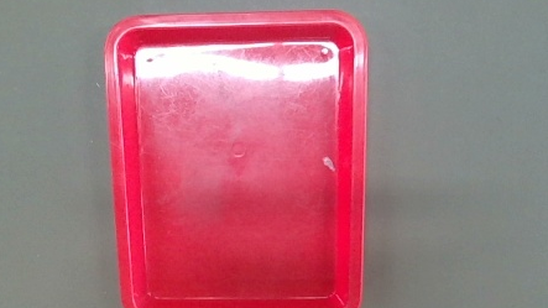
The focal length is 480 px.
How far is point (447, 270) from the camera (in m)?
0.537
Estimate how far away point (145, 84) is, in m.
0.514
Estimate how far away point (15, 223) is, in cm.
55.1
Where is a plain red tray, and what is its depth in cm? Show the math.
Position in the image: (238, 108)
Endpoints: (113, 169), (364, 169)
Apparent span = 364 - 113 = 251 px
Physical span ≈ 26.2 cm
Distance from the camera = focal length · physical span / apparent span = 480 · 26.2 / 251 = 50.1 cm
